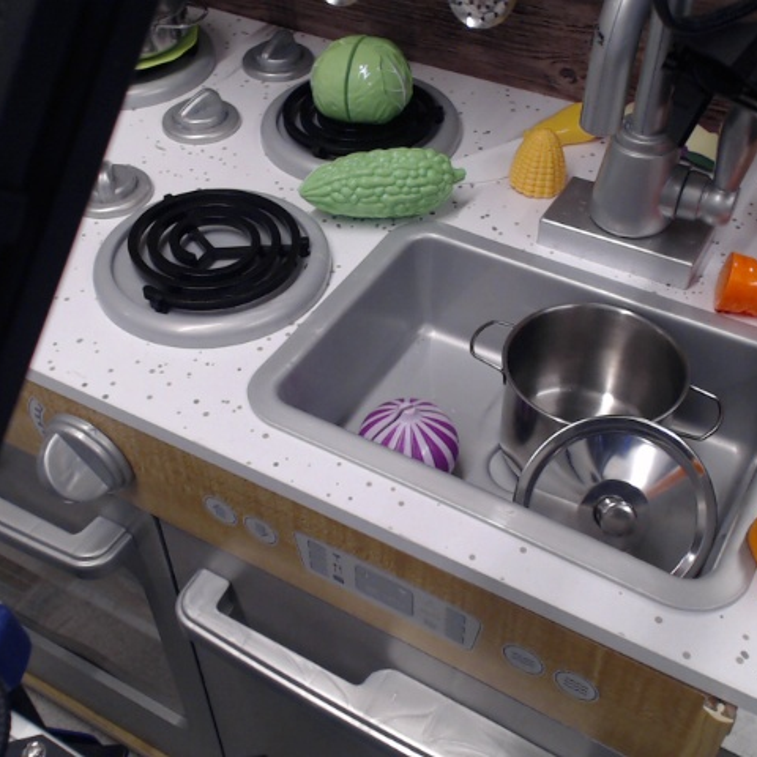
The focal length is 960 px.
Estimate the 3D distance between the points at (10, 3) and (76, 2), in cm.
1.0
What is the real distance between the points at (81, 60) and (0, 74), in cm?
1.2
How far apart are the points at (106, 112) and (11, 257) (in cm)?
2.9
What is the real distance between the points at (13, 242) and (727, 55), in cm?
38.0
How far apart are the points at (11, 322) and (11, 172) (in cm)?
2.8
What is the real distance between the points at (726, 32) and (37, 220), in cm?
38.3
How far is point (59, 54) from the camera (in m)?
0.15
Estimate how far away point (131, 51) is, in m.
0.16
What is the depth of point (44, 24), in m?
0.14
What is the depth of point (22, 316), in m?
0.17
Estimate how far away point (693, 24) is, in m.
0.45
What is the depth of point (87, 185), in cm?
16.3
